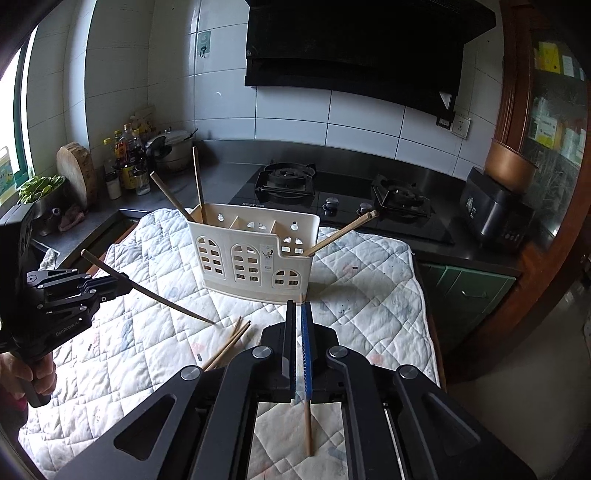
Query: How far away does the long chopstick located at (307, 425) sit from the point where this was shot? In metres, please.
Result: 0.227 metres
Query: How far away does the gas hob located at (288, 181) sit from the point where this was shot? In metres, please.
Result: 0.757 metres
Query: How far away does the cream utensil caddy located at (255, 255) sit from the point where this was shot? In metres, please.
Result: 0.322 metres
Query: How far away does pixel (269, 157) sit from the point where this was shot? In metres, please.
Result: 1.001 metres
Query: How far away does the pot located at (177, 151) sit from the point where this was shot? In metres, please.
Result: 0.857 metres
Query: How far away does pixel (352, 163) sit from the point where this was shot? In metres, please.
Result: 0.958 metres
